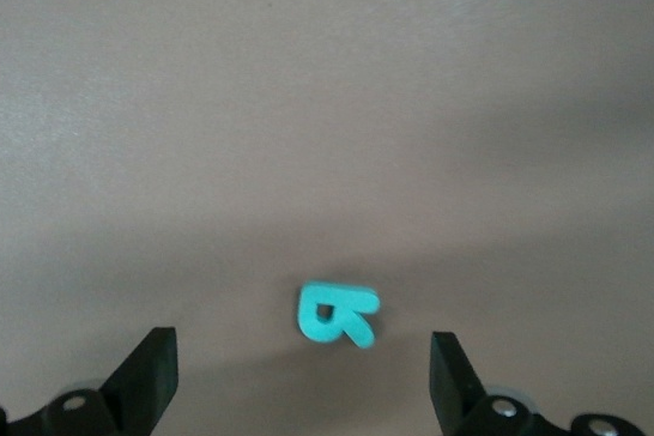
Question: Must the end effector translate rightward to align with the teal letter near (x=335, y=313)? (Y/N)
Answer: Y

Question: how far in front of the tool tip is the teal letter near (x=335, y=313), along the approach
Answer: 0.038 metres

